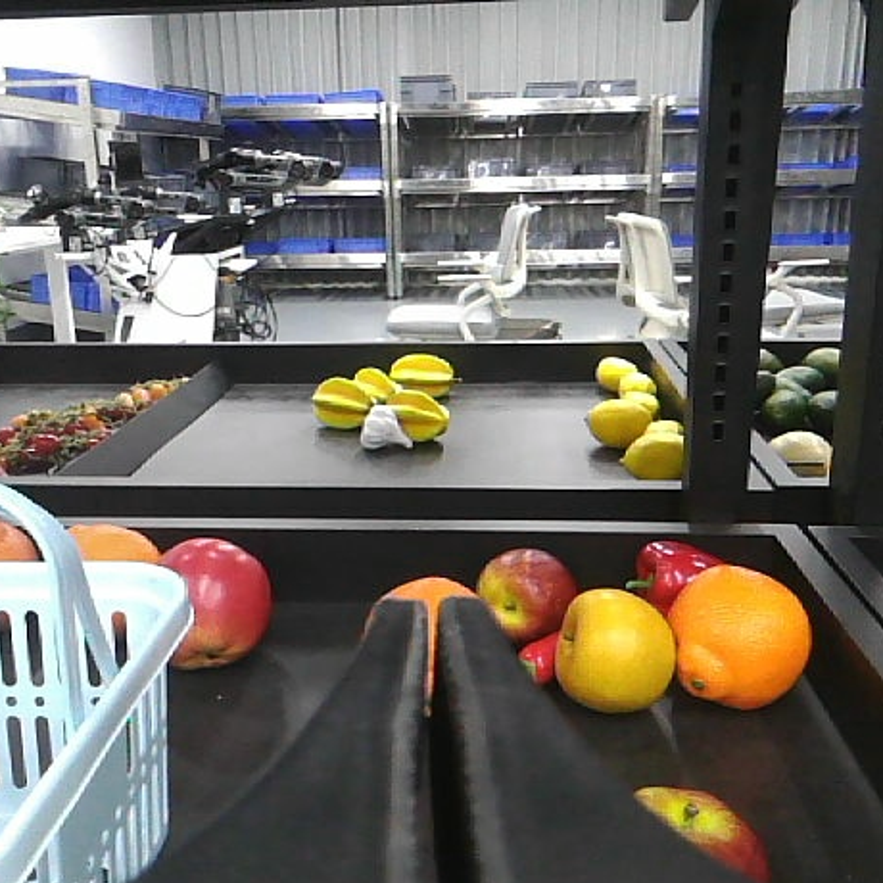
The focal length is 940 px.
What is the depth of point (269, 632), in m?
0.795
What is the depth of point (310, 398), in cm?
154.4
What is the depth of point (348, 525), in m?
0.830
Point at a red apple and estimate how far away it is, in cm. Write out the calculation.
Position in the image: (227, 580)
Edges: (211, 538), (225, 664)
Span in the image = √((225 - 211)² + (664 - 538)²) = 127 px
True span ≈ 9.6 cm
Distance = focal length · true span / span in the image = 940 · 9.6 / 127 = 71.1 cm
